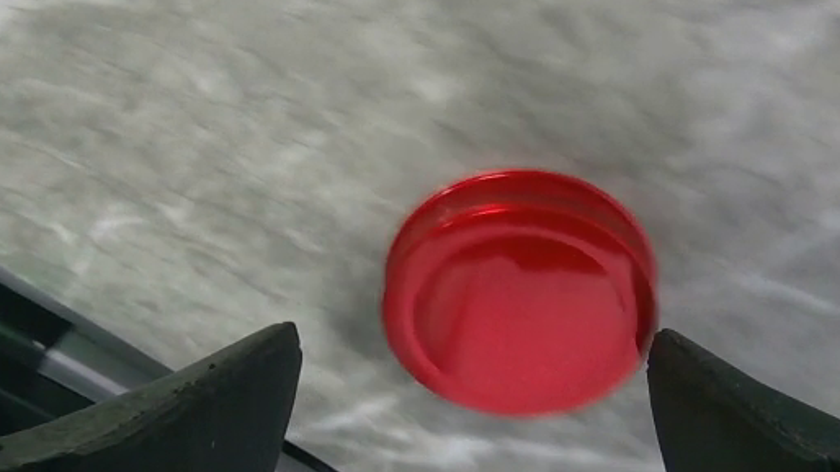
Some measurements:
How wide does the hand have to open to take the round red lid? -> Roughly 2.4 inches.
